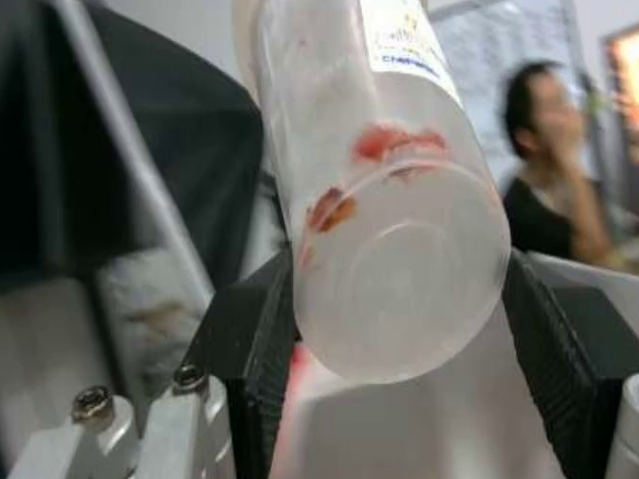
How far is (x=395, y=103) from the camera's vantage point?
115 mm

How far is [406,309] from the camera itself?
0.122m

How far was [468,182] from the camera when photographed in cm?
10.8

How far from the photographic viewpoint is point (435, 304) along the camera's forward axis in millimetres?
122

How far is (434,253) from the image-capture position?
0.116 m

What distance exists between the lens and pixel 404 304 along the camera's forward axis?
12.1 centimetres

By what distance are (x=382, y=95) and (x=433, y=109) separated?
1.3 centimetres

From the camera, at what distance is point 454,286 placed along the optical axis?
0.394 ft

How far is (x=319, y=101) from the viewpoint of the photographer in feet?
0.416

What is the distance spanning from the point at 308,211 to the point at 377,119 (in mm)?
24

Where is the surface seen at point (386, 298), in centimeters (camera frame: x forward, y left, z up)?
(12.0, -1.8, -1.2)

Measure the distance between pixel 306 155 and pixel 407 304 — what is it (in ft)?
0.130

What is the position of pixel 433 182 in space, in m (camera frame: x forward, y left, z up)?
(0.107, -0.027, 0.010)
